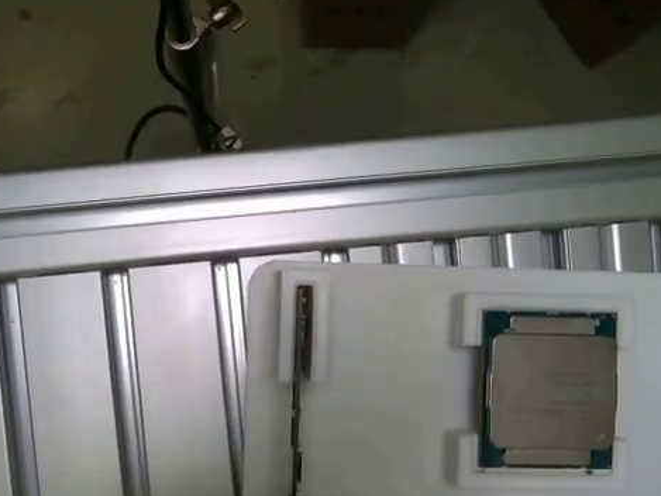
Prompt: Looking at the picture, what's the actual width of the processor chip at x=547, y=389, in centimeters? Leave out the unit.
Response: 4.3

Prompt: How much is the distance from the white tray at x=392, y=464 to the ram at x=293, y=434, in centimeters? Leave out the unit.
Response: 3.6

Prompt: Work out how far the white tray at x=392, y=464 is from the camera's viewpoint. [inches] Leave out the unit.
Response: 7.6

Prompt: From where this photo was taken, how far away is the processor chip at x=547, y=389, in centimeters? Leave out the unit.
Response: 18.0

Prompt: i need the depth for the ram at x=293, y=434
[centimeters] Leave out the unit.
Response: 19.1

